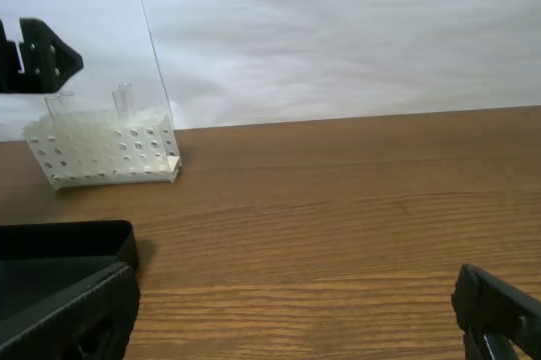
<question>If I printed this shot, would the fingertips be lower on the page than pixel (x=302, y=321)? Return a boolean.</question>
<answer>False.</answer>
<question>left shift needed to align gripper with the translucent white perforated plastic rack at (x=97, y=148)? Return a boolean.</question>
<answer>true</answer>
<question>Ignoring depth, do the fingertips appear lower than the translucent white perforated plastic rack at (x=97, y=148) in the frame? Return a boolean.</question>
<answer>True.</answer>
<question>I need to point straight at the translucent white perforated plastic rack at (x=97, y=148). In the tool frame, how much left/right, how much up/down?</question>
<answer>Move 27.6 cm left and 9.5 cm down.</answer>
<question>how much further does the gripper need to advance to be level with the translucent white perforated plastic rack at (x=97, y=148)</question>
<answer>That'd be 33.6 cm.</answer>
